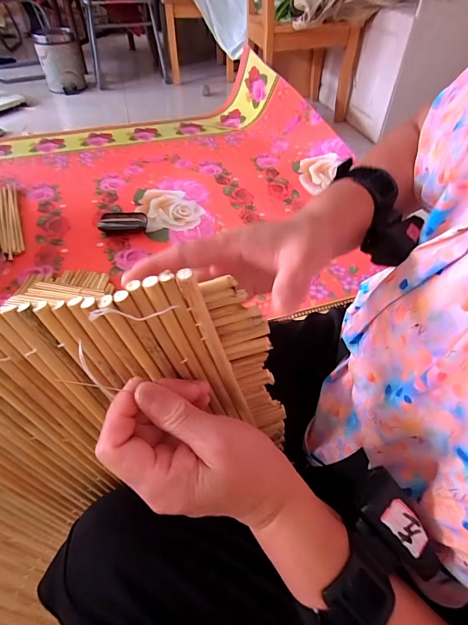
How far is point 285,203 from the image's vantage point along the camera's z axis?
1278mm

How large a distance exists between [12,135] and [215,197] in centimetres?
108.3

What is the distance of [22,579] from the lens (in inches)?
15.61

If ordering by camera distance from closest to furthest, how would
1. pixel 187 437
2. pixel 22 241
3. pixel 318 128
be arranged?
pixel 187 437 < pixel 22 241 < pixel 318 128

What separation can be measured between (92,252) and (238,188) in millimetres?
590

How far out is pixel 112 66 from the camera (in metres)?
2.274

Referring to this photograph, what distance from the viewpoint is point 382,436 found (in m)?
0.288

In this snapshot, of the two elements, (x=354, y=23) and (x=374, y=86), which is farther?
(x=374, y=86)

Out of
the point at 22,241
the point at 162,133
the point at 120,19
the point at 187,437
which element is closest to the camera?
the point at 187,437

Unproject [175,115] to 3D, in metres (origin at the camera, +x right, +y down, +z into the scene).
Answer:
(-0.364, -1.221, 2.188)

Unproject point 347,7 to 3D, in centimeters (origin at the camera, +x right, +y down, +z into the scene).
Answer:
(45.4, -122.3, 141.4)

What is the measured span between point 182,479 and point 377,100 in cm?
208.4

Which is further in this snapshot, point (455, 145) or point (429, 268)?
point (455, 145)

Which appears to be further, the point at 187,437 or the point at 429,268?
the point at 429,268

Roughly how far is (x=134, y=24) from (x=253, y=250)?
2.329 metres

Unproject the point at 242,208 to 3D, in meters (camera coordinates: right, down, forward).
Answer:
(0.030, -0.370, 1.257)

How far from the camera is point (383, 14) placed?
143.8cm

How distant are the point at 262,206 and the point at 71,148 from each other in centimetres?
95.4

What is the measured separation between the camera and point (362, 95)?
1743 mm

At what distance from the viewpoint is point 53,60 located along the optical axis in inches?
70.36

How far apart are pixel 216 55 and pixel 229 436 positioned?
2.581 metres

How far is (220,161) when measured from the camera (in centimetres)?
150.1

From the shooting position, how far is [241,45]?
1846 millimetres
